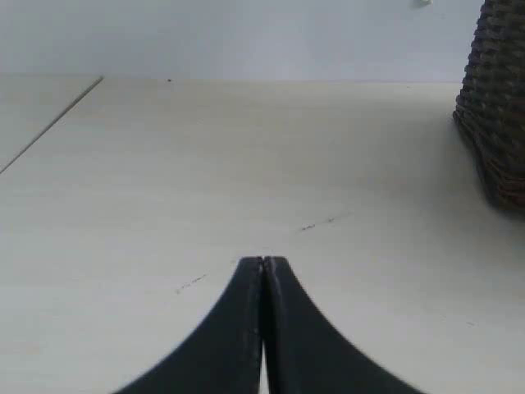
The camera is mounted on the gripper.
Q1. How much further along its pointing direction must the tool tip go to reach the level of the basket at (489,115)? Report lengths in m.
A1. 0.343

Q2. The gripper needs to line up with the basket; what side-to-side move does that take? Report lengths in m.
A2. right by 0.249

